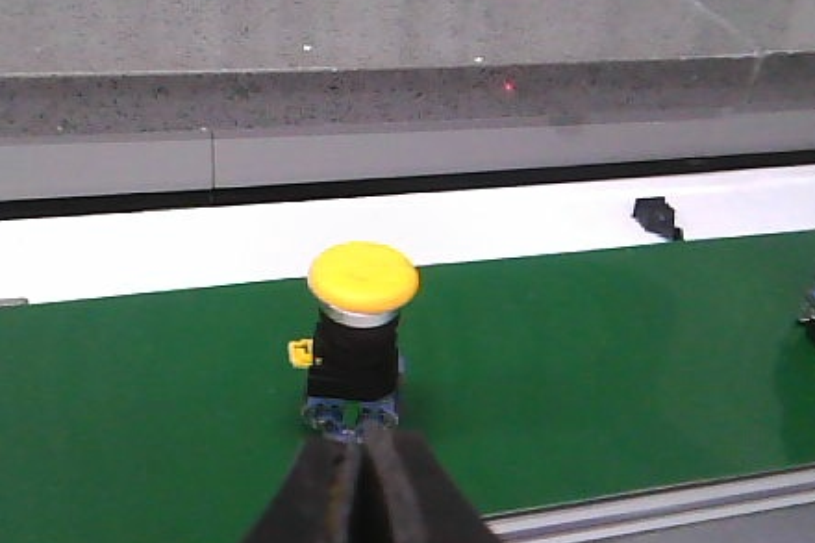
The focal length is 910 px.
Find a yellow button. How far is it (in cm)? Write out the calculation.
Location: (360, 278)
Edges: (308, 277), (417, 277)
Size in pixels = 417 − 308 = 109 px
Actual size ≈ 3.8 cm
Distance = focal length × actual size / size in pixels = 910 × 3.8 / 109 = 31.7 cm
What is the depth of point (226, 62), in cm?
56.5
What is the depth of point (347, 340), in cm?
32.1
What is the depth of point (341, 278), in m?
0.31
